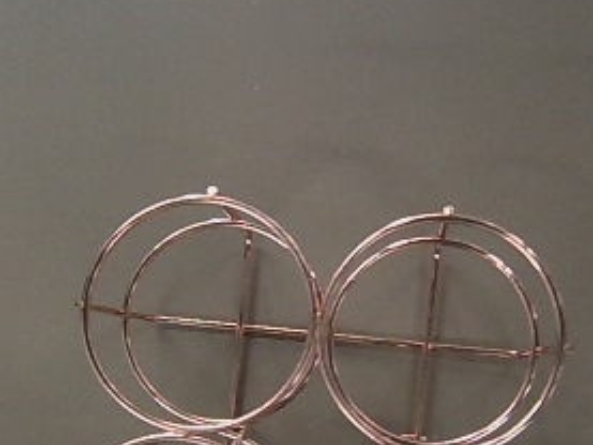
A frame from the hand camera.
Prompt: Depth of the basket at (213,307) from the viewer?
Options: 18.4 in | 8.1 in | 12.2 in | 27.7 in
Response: 18.4 in

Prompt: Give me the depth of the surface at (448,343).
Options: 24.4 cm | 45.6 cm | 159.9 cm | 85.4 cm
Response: 45.6 cm

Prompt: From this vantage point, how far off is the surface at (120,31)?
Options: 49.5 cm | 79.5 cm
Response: 49.5 cm

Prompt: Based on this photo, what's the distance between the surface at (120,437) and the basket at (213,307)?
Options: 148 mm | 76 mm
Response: 76 mm

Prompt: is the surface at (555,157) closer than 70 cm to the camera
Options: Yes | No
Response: Yes

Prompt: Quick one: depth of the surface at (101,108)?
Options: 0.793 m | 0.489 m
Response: 0.489 m

